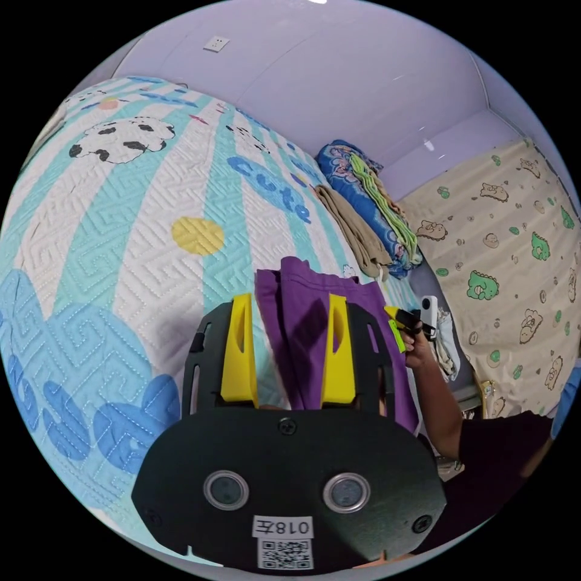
What's the straight distance from the surface at (189, 286) over to the surface at (301, 169)? I need it in centimetres. Digits only.
73.2

What's the straight distance from the surface at (146, 226) over to the surface at (343, 373)? I need it in centimetres. Digits only.
19.1

What's the straight distance from the surface at (282, 340) over to the surface at (401, 248)? I need it in centimetres. Digits only.
75.0

For this image, determine the depth of the surface at (301, 169). I need it in centimetres. Digits only.
61.3

Give the depth of the surface at (189, 286) relative to the camera. I need it in centimetres. Digits only.
12.8

farther from camera: the surface at (343, 373) or the surface at (282, 340)?
surface at (282, 340)

Guess how far the surface at (401, 248) is from the lens. I need it in centimetres. Digits only.
66.2

